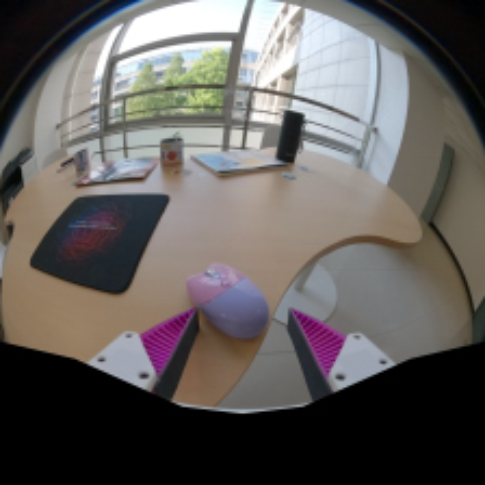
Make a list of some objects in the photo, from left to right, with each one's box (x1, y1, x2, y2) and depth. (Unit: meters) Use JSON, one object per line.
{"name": "black mouse pad", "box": [30, 195, 169, 292], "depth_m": 0.252}
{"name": "magazine", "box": [76, 158, 160, 186], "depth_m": 0.477}
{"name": "pink and purple computer mouse", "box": [186, 262, 268, 340], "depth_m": 0.184}
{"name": "magazine", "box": [193, 149, 288, 175], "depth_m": 0.566}
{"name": "black cylindrical speaker", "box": [277, 110, 305, 162], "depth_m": 0.629}

